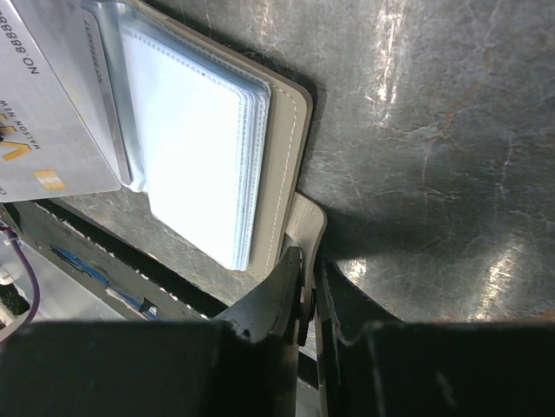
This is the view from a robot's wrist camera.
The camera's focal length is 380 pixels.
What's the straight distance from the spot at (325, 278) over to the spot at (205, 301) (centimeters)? 18.0
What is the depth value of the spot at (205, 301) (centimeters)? 26.8
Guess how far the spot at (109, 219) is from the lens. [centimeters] 28.0
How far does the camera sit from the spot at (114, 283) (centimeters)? 37.1
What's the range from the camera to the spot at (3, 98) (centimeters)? 13.8
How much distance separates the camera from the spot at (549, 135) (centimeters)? 7.7
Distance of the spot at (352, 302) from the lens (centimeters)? 8.7
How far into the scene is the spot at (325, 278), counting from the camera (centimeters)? 10.5
